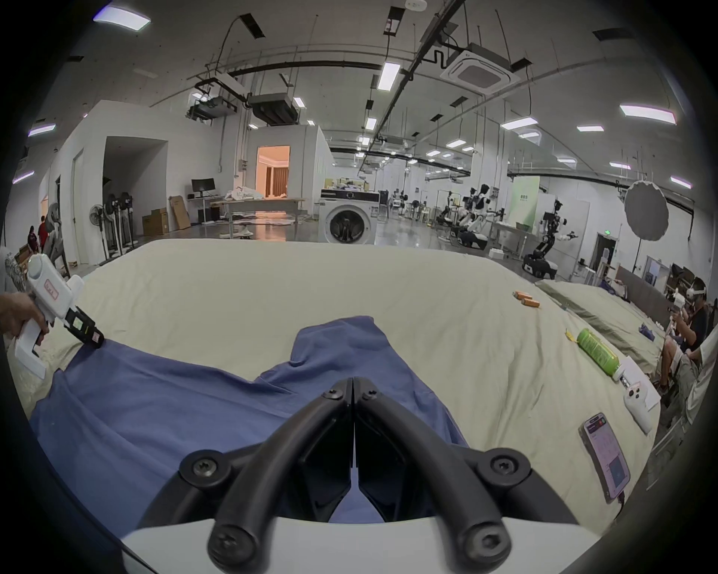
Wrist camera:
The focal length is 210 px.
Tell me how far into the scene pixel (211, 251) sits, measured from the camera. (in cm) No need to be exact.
72 cm.

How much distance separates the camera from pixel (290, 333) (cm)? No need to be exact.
Somewhere near 35 cm.

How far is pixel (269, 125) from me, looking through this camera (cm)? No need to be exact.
It's 519 cm away.

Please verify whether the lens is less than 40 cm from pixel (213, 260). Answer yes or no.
no

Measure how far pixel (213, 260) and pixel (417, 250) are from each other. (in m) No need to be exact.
Close to 0.86 m.

